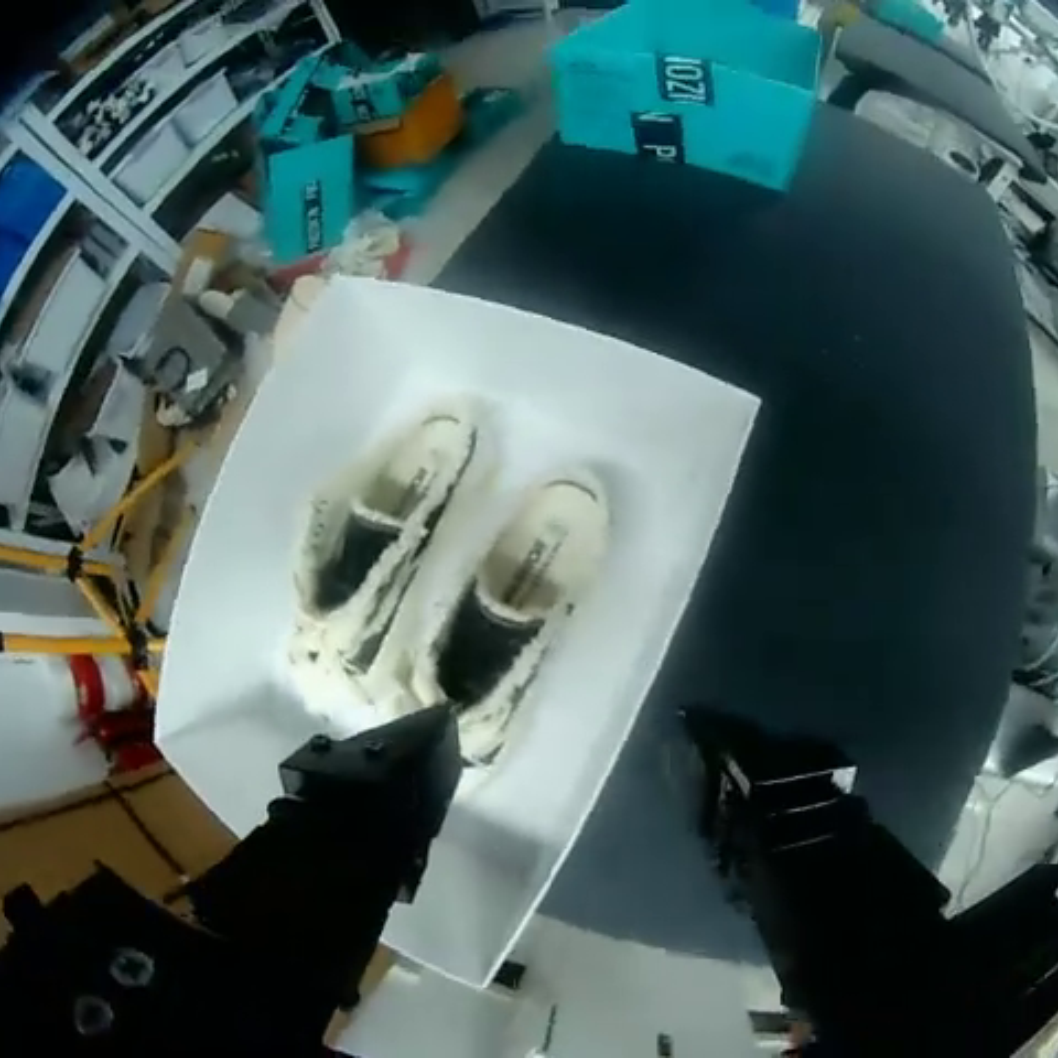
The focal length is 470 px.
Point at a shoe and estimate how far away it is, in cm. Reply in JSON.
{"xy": [474, 662], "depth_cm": 27.9}
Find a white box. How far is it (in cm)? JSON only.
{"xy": [567, 395], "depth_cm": 31.3}
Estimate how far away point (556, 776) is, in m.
0.329
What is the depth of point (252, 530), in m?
0.297
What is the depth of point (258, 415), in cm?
25.9
